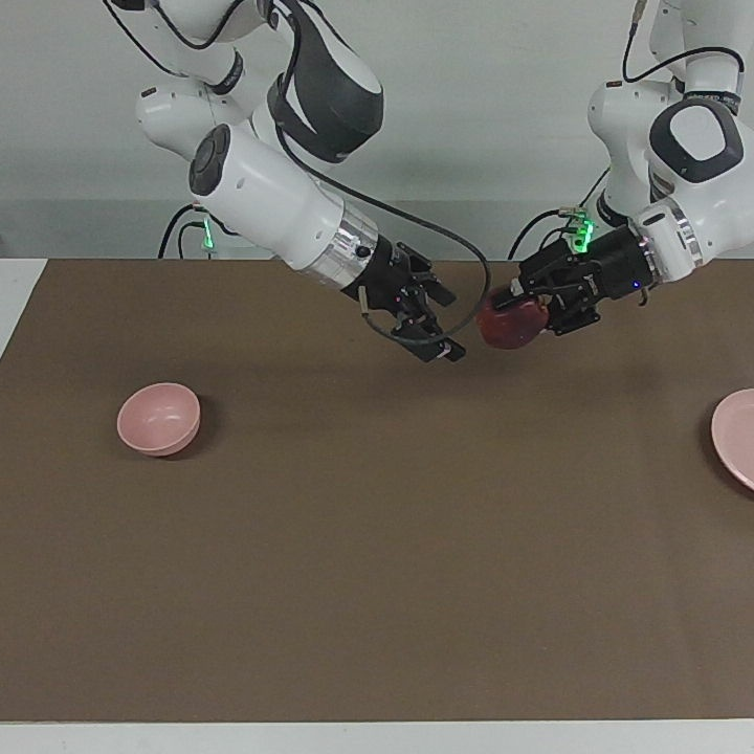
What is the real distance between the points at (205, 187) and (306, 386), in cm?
52.9
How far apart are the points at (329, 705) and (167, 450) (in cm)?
43.3
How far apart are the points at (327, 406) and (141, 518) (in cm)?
31.7
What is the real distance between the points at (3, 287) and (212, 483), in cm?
60.4
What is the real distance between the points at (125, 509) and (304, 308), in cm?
45.2
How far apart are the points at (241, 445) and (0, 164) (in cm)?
136.5
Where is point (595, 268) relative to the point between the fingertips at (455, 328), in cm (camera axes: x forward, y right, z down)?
-6.8, 15.3, -6.1
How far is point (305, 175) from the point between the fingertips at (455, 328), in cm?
26.8
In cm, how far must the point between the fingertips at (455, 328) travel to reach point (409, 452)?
27.9
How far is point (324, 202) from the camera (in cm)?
62.0
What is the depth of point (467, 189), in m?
1.90
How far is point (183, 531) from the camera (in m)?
0.92
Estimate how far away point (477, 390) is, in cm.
106.7
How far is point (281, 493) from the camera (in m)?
0.95
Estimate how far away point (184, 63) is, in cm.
101.2
